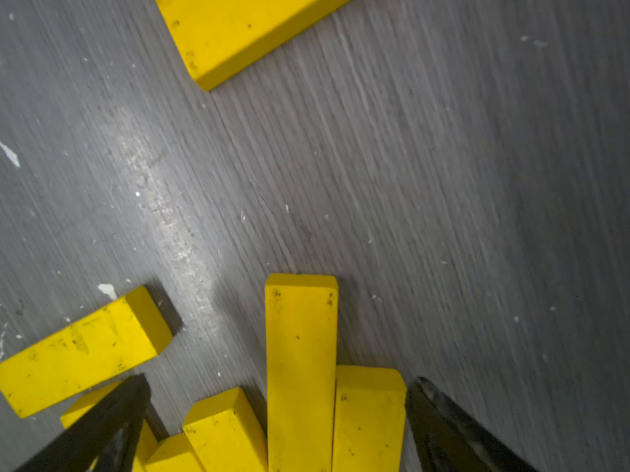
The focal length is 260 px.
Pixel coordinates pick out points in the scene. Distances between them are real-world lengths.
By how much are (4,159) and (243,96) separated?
11.9 cm

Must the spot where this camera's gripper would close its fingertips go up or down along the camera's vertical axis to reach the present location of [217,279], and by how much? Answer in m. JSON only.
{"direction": "up", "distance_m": 0.032}

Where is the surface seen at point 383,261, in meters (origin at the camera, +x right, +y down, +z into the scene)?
(0.028, 0.010, 0.117)

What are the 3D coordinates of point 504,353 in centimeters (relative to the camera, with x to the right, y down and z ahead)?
(8.1, 4.8, 12.4)

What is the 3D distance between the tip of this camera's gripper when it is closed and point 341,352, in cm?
3.8

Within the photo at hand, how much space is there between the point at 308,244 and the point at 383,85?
0.212ft

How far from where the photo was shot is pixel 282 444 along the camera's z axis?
0.12 metres

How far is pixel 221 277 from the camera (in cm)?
11.9

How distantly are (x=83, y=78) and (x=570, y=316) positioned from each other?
225 millimetres

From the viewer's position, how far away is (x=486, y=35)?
100 mm

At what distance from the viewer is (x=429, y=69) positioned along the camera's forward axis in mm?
102

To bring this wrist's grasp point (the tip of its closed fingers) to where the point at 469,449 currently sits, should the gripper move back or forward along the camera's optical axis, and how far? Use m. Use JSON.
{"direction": "back", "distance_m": 0.034}

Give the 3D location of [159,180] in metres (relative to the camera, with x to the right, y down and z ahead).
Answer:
(-0.070, -0.023, 0.111)

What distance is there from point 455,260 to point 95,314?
6.22 inches

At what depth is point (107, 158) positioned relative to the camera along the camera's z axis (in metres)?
0.11

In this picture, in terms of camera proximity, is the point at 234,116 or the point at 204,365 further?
the point at 204,365

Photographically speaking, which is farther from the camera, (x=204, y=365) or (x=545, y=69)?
(x=204, y=365)

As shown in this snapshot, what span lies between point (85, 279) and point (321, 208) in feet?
0.40

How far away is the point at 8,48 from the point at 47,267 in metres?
0.09

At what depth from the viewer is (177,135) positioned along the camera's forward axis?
10.7 centimetres

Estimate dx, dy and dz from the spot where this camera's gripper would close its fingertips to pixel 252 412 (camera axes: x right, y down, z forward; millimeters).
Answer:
(-23, 33, 38)

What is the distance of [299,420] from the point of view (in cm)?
11.7

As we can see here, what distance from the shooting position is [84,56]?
102 millimetres

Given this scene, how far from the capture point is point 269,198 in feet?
0.37
